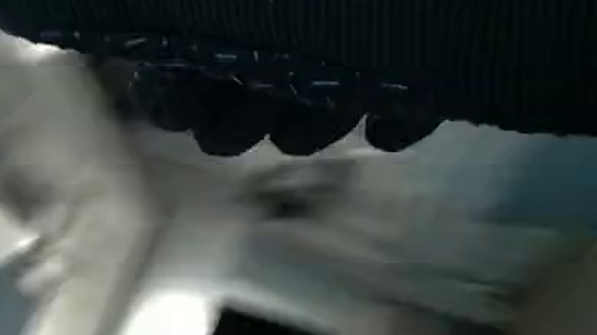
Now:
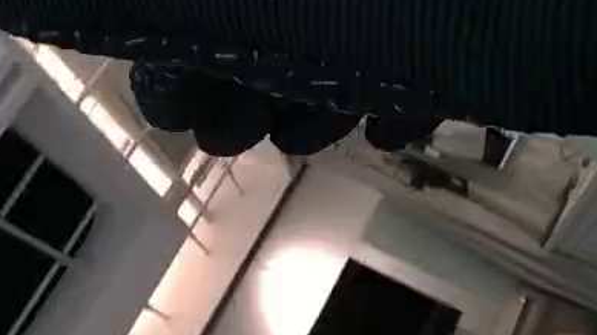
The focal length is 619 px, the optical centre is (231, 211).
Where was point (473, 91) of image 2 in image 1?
on the gripper
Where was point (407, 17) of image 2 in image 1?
on the gripper
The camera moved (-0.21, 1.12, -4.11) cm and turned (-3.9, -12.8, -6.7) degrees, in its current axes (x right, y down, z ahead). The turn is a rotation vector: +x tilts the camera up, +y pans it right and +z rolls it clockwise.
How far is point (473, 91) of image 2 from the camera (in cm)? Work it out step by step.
In image 1: it moves with the camera, so can't triangulate
Estimated depth ≈ 6.6 cm
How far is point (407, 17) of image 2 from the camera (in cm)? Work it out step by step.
In image 1: it moves with the camera, so can't triangulate
Estimated depth ≈ 6.5 cm
